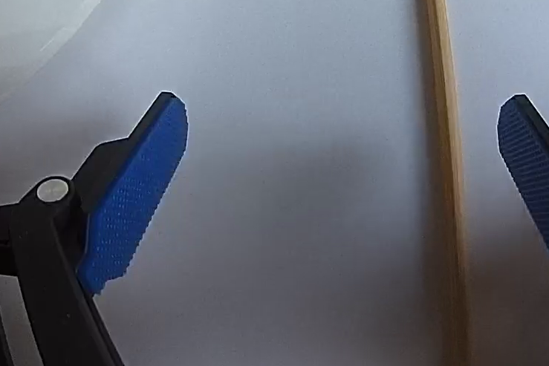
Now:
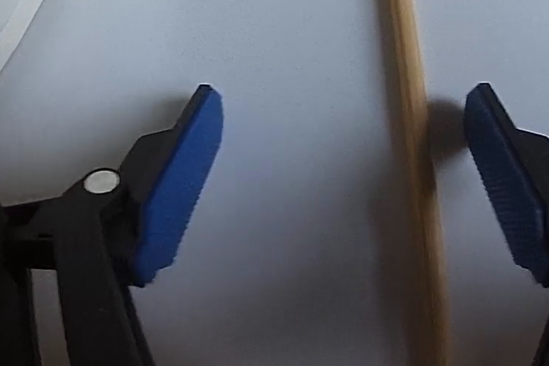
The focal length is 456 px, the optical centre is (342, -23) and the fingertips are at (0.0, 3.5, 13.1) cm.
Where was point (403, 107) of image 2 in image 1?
[437, 108]
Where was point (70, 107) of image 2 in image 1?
[107, 95]
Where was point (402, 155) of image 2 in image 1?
[435, 152]
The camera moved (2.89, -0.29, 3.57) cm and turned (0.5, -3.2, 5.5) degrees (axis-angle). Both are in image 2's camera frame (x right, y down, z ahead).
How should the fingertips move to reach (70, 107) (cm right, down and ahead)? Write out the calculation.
Same point in image 1: (107, 95)
Lens distortion: too large to triangulate
Depth by eye ~ 12.3 cm
Right of the camera ~ -8.7 cm
Down from the camera ~ 4.2 cm
Offset = (right, down, depth) - fingertips = (-8.7, 4.2, 12.3) - (0.0, 3.5, 13.1) = (-8.7, 0.7, -0.8) cm
Would the fingertips close on that exact spot? no
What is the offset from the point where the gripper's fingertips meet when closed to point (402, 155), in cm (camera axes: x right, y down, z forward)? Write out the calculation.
Same point in image 1: (435, 152)
Lens distortion: significant, but it mostly cancels in the depth
With the camera's turn undone = (435, 152) rotated by (-0.5, 3.2, -5.5) degrees = (479, 148)
Disparity in x = 479 - 402 = 77 px
Pixels from centre = 479 - 342 = 137 px
Depth = (focal length * move right - pixels from centre * move ahead) / disparity = (456 * 2.89 - 137 * 3.57) / 77 = (1317.84 - 489.09) / 77 = 828.75 / 77 = 10.8 cm
Right of the camera ~ 1.5 cm
Down from the camera ~ 4.5 cm
Offset = (right, down, depth) - fingertips = (1.5, 4.5, 10.8) - (0.0, 3.5, 13.1) = (1.5, 1.0, -2.3) cm
Would the fingertips close on that exact spot? yes
